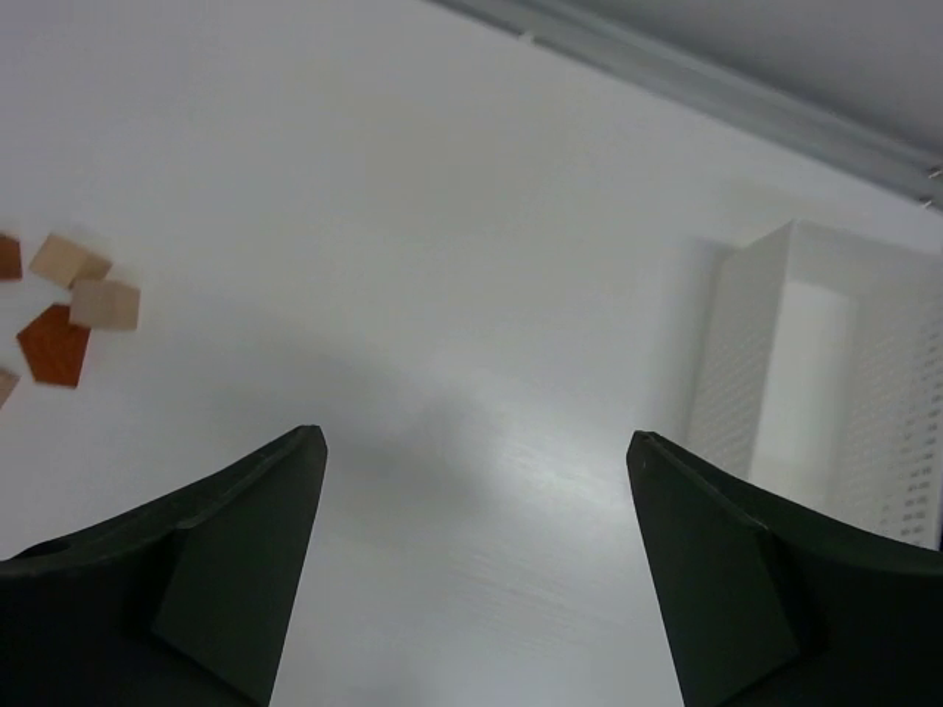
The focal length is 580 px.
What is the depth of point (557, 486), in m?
0.421
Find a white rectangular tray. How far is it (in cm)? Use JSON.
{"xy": [833, 368], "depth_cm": 44.5}
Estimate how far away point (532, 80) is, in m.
0.455
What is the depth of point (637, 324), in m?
0.439
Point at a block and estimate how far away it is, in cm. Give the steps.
Pixel: (80, 302)
Edge pixels: (104, 280), (104, 329)
Span in pixels = 329 − 280 = 49 px
Physical span ≈ 3.3 cm
Depth = focal length × physical span ÷ span in pixels = 580 × 3.3 ÷ 49 = 39.1 cm
